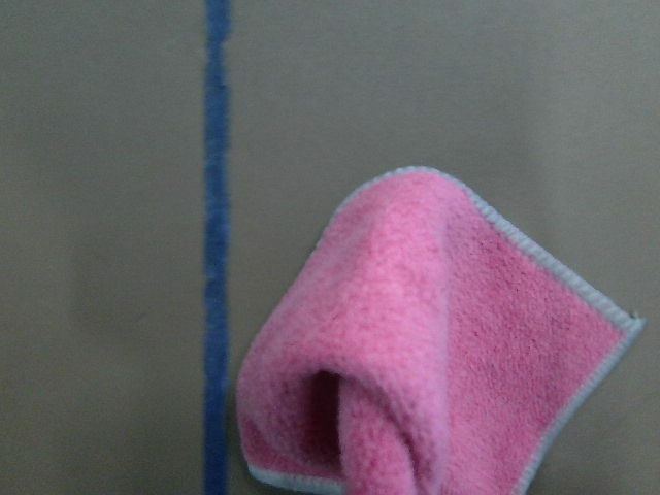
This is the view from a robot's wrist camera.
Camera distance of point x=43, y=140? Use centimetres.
approx. 17.5 centimetres
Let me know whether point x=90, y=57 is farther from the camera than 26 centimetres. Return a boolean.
false
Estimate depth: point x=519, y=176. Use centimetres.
approx. 17.2 centimetres
